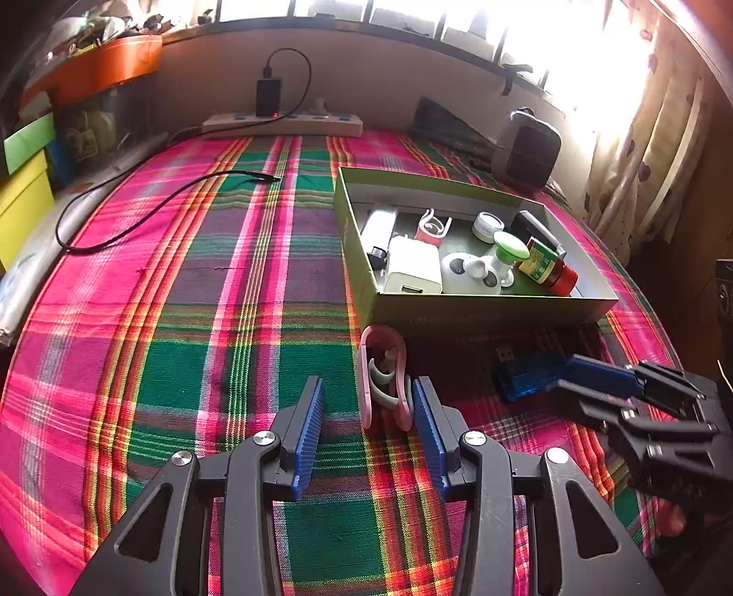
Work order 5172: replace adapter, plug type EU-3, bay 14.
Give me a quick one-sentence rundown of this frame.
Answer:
A gripper is reaching over a table with a bright plaid cloth, where a green-edged open box holds small odds and ends, with a power strip and window behind.
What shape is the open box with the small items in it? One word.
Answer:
Rectangular
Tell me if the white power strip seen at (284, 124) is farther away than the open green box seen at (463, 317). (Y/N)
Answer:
Y
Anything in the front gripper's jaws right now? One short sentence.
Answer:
A pink looped plastic piece is between the tips of the jaws.
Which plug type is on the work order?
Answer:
EU-3
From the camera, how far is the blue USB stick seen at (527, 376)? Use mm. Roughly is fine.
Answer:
141 mm
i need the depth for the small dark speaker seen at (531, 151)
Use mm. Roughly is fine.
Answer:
344 mm
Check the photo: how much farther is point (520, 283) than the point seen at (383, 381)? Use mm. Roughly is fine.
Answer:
84 mm
